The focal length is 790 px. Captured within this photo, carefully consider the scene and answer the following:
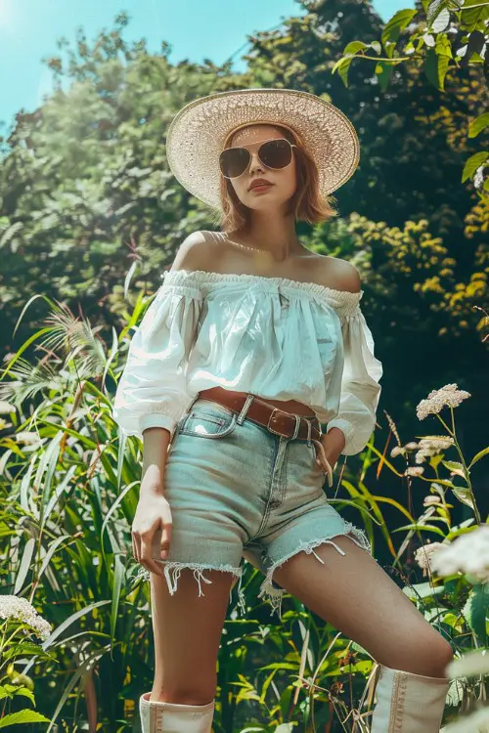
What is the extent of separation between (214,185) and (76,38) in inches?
133

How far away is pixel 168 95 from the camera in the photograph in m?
4.63

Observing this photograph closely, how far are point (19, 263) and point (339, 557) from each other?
350 centimetres

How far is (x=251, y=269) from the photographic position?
5.93 feet

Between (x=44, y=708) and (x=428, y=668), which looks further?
(x=44, y=708)

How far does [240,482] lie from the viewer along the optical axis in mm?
1533

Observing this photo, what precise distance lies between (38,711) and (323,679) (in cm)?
88

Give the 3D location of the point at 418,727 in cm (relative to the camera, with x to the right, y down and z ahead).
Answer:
(31, 64, 140)

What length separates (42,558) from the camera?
2428 millimetres

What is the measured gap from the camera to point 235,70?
4590mm

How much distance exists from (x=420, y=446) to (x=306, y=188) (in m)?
0.77

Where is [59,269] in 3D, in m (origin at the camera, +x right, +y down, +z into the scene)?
(-1.07, -0.56, 4.56)

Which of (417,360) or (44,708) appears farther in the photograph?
(417,360)

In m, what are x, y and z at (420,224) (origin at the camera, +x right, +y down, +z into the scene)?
(0.87, -0.71, 3.93)

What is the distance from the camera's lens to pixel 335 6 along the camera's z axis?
174 inches

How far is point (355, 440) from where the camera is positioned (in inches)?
75.0

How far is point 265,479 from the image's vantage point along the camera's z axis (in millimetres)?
1557

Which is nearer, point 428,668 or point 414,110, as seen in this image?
point 428,668

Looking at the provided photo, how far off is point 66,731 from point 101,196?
3.03 m

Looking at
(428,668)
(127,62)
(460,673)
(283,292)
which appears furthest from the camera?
(127,62)

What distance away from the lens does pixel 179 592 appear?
1.48 metres

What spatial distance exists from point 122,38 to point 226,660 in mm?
3904

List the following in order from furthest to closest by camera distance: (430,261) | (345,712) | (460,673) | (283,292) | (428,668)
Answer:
(430,261)
(345,712)
(283,292)
(428,668)
(460,673)
